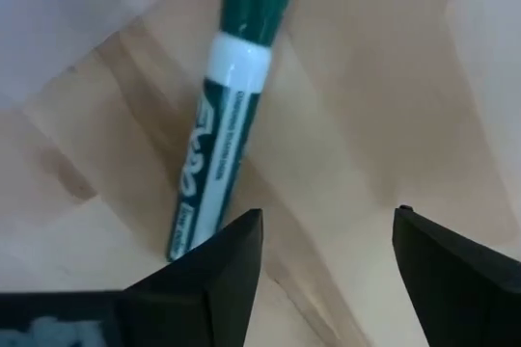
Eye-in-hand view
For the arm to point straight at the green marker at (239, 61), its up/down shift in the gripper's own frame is five centimetres up.
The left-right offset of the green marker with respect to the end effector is three centimetres left.
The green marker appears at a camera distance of nine centimetres.
